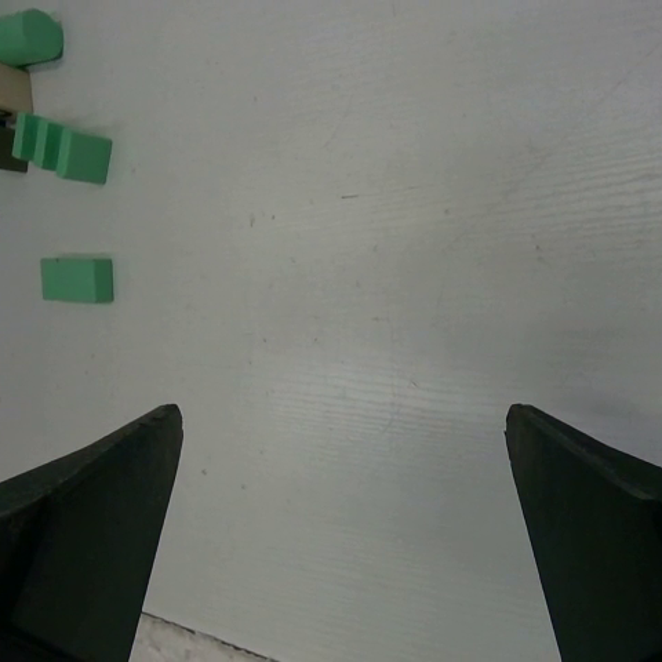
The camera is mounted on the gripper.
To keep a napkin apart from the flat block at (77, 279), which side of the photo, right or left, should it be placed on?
right
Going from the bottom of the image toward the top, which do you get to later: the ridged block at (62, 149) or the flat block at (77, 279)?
the ridged block
